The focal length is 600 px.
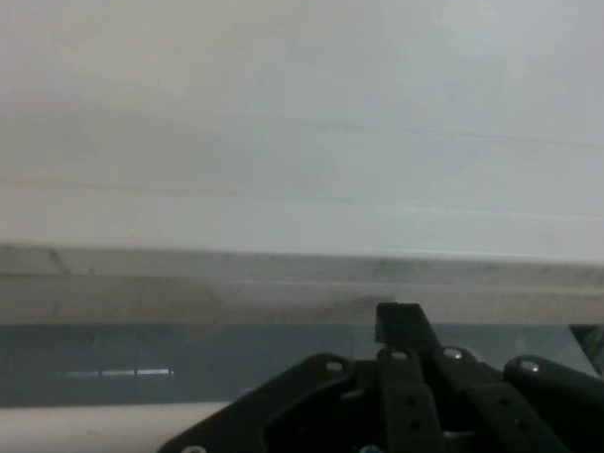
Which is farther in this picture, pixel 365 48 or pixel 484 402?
pixel 365 48

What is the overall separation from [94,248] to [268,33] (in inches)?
4.54

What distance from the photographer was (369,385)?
0.132 metres

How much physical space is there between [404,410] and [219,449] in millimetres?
33

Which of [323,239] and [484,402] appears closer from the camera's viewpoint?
[484,402]

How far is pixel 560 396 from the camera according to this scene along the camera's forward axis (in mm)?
129

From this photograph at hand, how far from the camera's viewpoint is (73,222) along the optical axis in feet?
0.544

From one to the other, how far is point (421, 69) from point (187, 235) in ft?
0.415

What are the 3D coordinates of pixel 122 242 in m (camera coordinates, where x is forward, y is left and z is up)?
(0.165, 0.049, -0.004)

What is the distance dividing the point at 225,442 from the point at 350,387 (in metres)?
0.035

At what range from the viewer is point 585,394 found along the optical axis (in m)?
0.126

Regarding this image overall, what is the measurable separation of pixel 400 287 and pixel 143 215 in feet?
0.284

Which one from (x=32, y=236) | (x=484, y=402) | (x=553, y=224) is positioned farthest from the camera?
(x=553, y=224)

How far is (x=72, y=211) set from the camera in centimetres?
16.8

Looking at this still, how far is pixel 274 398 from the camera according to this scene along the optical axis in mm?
118

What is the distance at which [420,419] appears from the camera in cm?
10.5

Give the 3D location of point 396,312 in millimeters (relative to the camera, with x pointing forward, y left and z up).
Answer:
(168, -26, -24)

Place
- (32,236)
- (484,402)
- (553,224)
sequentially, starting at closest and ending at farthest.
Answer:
(484,402)
(32,236)
(553,224)

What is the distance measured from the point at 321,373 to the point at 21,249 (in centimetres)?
8.8

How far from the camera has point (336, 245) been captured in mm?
185

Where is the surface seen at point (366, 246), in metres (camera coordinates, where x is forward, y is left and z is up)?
(0.185, -0.020, -0.006)

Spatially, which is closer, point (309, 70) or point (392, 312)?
point (392, 312)

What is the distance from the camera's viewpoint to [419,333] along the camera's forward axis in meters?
0.153
